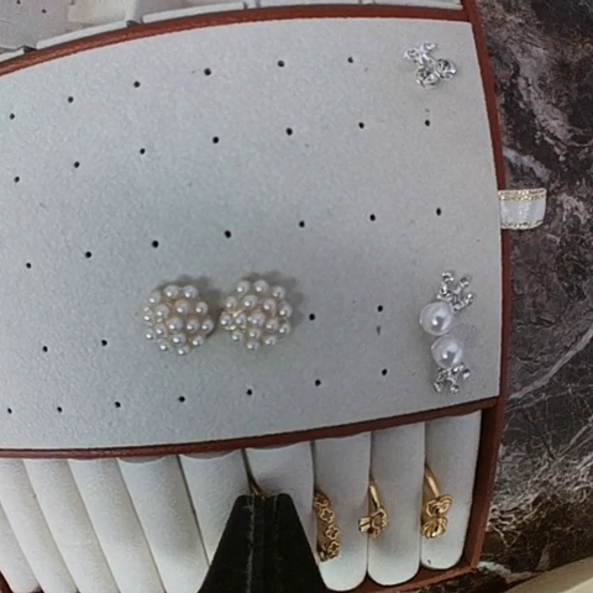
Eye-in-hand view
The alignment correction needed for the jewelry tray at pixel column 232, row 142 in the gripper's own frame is 0.01 m to the left and 0.08 m up.
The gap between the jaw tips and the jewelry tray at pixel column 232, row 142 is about 0.08 m.
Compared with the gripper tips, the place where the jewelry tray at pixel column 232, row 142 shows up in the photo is higher.
